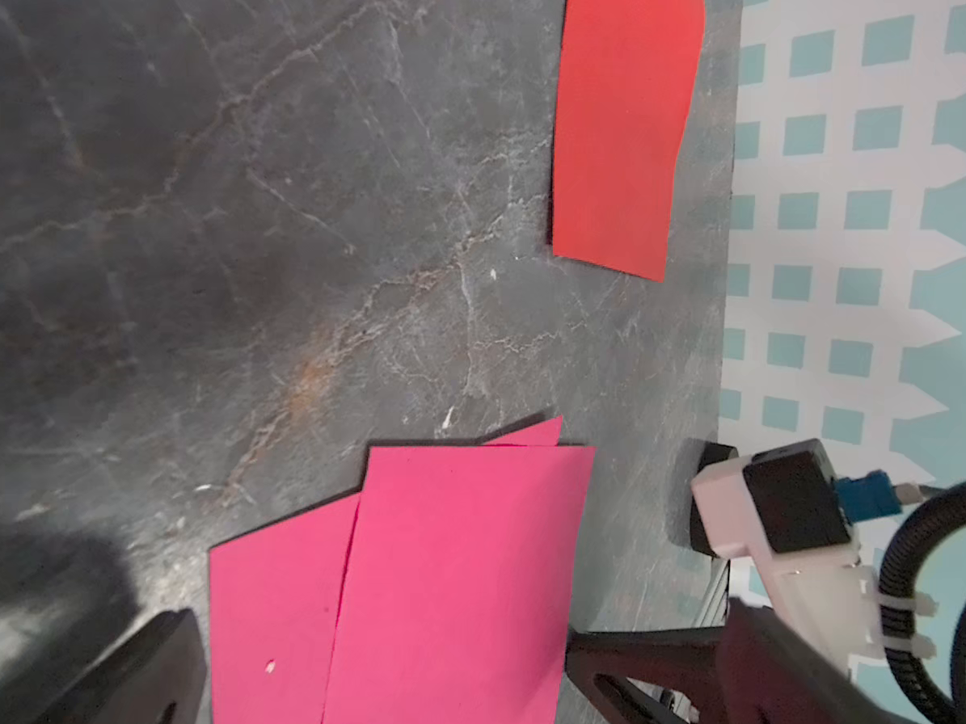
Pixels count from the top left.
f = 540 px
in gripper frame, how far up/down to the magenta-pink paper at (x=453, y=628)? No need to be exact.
Move the gripper 0.07 metres down.
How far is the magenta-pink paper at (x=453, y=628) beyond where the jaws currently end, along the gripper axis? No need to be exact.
Close to 0.06 metres.
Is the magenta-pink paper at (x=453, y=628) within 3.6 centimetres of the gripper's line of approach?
no
